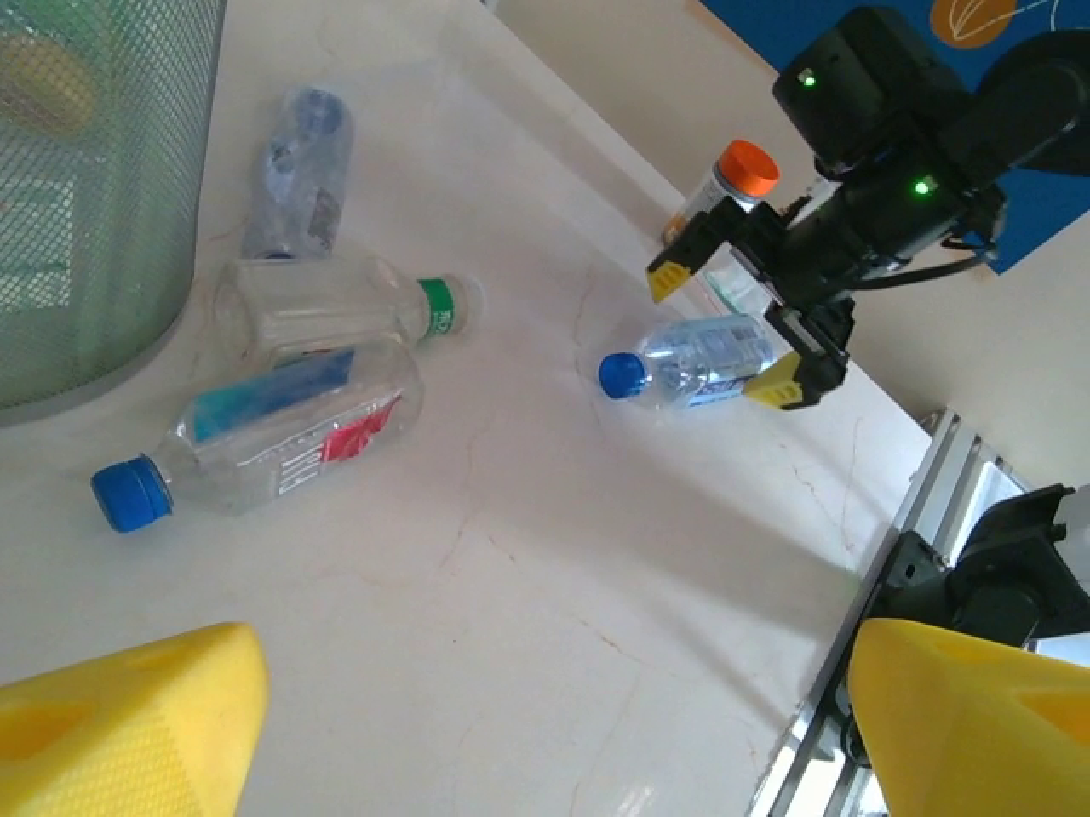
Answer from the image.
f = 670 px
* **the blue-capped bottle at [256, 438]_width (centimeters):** 5.9
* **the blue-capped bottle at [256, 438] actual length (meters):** 0.157
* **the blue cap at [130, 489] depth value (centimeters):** 28.8
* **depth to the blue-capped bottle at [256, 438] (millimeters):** 315
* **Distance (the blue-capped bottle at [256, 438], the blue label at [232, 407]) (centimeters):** 1.9
